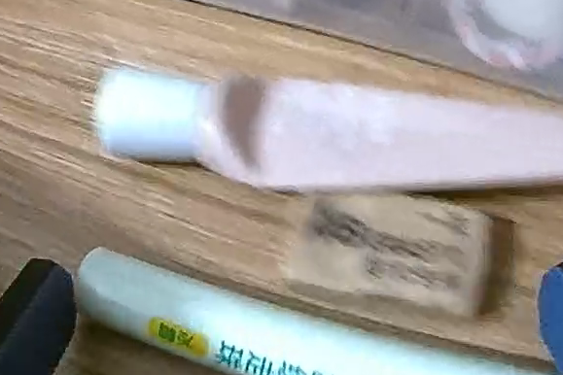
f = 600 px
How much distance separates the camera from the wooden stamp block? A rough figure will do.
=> Approximately 118 millimeters.
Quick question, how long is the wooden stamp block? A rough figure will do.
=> Around 41 millimeters, longest side.
